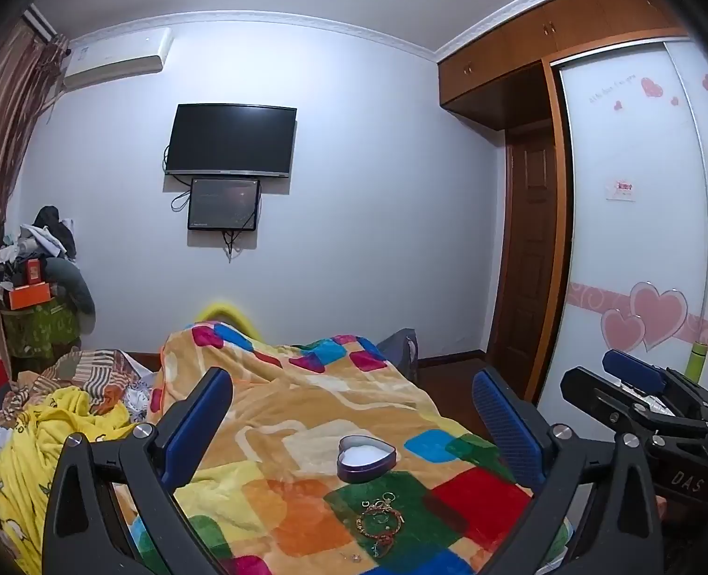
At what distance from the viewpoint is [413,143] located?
1805 millimetres

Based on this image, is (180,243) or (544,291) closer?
(180,243)

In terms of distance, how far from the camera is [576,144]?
0.919 metres

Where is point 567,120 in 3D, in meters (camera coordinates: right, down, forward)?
(1.040, -0.815, 0.925)

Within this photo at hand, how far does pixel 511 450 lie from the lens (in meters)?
0.079

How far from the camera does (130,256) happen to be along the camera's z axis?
1302 mm

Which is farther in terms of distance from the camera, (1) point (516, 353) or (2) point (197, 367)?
(1) point (516, 353)

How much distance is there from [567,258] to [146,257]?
7.191 ft

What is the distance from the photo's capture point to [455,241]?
2.071 meters

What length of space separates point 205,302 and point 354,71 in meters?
1.798

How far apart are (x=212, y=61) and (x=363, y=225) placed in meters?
1.521

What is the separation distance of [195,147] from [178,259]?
2.121 feet

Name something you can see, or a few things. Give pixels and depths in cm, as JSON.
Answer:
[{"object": "patchwork blanket", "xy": [304, 399], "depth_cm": 58.5}, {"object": "jewelry", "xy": [380, 518], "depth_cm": 29.8}, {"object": "heart-shaped tin", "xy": [366, 458], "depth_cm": 41.9}]

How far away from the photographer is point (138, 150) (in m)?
1.197

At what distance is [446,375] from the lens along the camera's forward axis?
81.28 inches

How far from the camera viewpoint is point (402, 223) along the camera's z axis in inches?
74.15

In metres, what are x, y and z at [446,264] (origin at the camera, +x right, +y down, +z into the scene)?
(0.698, -0.172, 2.078)

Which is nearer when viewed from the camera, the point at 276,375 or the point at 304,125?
the point at 276,375
